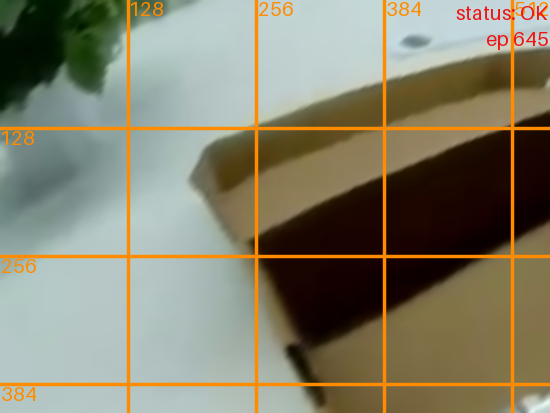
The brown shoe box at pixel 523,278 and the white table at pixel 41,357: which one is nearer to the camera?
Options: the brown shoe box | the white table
the brown shoe box
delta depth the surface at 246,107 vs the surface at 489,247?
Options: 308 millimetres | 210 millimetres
210 millimetres
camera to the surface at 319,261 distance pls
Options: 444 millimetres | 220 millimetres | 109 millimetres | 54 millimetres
220 millimetres
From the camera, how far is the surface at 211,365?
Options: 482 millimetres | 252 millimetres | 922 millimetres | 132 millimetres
252 millimetres
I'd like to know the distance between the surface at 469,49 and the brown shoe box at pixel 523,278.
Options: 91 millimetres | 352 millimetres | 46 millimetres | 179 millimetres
352 millimetres
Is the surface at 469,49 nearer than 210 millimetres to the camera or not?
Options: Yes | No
No
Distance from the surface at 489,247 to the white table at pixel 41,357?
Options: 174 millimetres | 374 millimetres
374 millimetres
